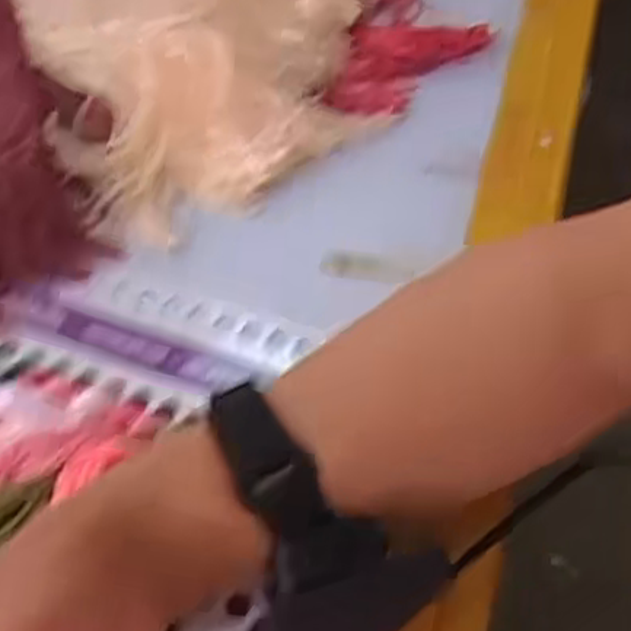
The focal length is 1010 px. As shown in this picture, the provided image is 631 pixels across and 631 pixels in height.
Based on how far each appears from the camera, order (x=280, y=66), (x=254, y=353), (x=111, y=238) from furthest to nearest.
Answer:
(x=280, y=66) → (x=111, y=238) → (x=254, y=353)

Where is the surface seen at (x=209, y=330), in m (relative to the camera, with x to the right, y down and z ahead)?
(-0.050, 0.007, 0.477)

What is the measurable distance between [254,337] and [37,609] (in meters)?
0.184

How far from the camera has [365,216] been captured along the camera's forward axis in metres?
0.534

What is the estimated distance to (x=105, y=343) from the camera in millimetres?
465

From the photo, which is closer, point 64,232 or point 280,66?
point 64,232

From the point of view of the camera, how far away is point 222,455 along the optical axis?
351mm

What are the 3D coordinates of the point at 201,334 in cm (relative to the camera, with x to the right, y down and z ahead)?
(-5.3, 0.9, 47.3)

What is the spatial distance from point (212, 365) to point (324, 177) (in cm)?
13.0

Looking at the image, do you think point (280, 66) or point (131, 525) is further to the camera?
point (280, 66)

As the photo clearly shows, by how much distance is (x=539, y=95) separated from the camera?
0.568 metres

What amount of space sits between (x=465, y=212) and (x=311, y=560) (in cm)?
26.4

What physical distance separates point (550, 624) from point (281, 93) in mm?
727

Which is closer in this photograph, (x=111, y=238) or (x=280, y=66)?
(x=111, y=238)

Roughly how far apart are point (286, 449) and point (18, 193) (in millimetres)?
216

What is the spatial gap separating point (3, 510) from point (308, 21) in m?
0.344

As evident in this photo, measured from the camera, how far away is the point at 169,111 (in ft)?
1.764

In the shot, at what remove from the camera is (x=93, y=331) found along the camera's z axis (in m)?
0.470

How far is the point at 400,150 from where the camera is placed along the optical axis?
54.9 centimetres

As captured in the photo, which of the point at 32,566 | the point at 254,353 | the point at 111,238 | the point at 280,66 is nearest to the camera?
the point at 32,566

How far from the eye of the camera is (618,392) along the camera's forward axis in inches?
14.63

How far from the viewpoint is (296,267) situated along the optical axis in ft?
1.734

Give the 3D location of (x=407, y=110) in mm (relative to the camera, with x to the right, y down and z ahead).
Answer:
(53, -118, 574)
